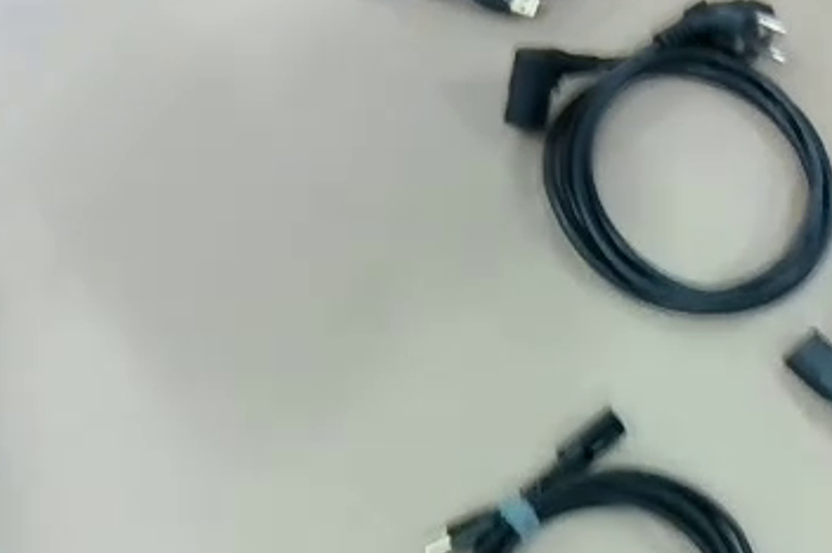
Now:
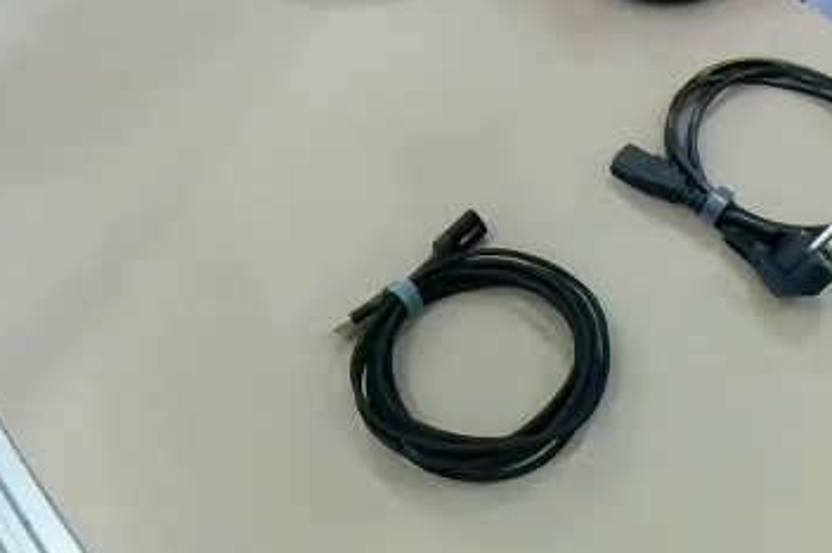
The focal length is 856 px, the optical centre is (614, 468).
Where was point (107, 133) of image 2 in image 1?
[124, 179]
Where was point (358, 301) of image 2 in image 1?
[458, 509]
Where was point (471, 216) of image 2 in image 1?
[607, 417]
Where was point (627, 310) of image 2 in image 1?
[781, 552]
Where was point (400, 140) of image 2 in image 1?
[518, 266]
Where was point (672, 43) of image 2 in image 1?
out of view
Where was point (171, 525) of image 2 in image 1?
out of view
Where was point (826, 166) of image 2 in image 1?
out of view
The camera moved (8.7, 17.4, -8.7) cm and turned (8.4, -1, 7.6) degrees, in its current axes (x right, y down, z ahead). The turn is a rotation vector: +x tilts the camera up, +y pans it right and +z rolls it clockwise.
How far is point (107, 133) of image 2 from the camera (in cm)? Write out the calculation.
Match in image 1: (124, 179)
Lens distortion: too large to triangulate
Depth ~ 49.4 cm
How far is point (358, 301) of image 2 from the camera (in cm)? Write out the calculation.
Match in image 1: (458, 509)
Lens distortion: too large to triangulate
Depth ~ 46.4 cm
